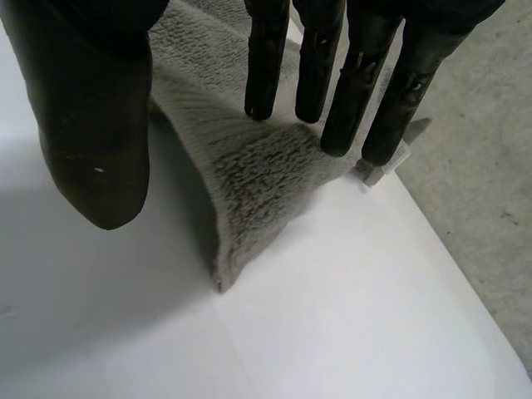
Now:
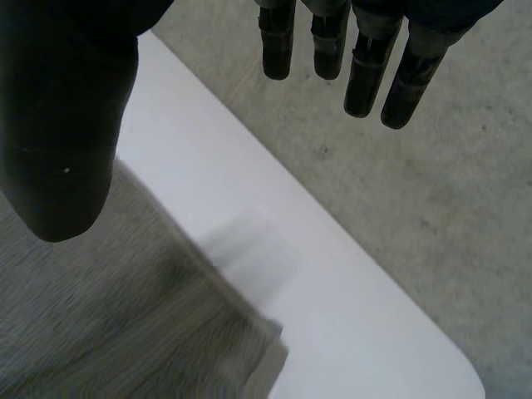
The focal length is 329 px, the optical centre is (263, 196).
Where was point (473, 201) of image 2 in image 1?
out of view
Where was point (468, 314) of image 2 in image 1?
[531, 313]
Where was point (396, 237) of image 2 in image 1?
[471, 223]
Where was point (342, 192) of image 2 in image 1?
[425, 170]
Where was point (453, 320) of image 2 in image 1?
[512, 316]
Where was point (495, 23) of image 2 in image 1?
out of view
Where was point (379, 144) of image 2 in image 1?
[478, 128]
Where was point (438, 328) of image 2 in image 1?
[494, 321]
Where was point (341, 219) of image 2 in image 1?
[417, 197]
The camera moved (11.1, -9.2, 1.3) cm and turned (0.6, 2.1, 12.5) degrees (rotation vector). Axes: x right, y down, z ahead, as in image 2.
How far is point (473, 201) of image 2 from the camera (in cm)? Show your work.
Match in image 1: out of view, so can't triangulate
Estimated depth ≈ 48.4 cm
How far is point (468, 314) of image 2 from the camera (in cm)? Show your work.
Match in image 1: (531, 313)
Lens distortion: small
With the camera's turn undone = (531, 313) rotated by (-0.6, -2.1, -12.5) degrees = (531, 255)
Shift in x = 531 - 468 = 63 px
Pixels from centre = 531 - 263 = 268 px
Depth = (focal length × move right - pixels from centre × move ahead) / shift = (329 × 11.1 - 268 × 1.3) / 63 = (3651.9 - 348.4) / 63 = 3303.5 / 63 = 52.4 cm
